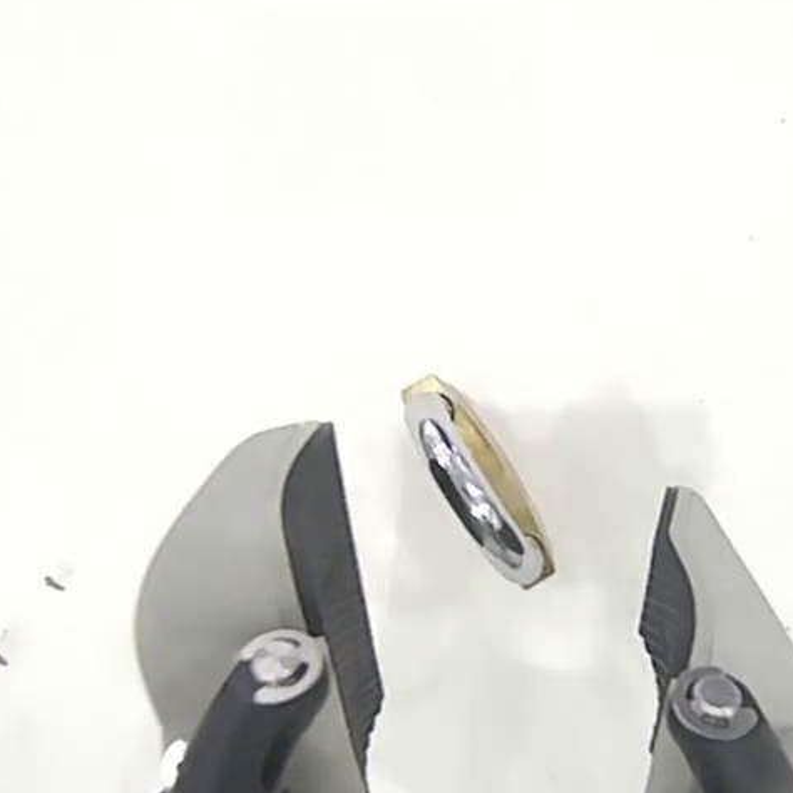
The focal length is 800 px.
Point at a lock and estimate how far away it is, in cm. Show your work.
Pixel: (474, 474)
Endpoints: (415, 383), (543, 580)
Apparent size = √((543 − 415)² + (580 − 383)²) = 235 px
Actual size ≈ 4.6 cm
Depth = focal length × actual size / apparent size = 800 × 4.6 / 235 = 15.7 cm
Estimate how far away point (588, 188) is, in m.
0.17
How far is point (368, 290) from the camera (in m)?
0.18
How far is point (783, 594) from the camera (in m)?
0.18
